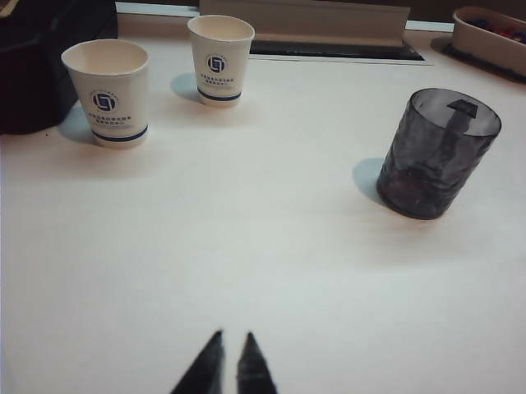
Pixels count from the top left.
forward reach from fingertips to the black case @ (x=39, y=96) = 11.9 in
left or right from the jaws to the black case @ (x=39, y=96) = left
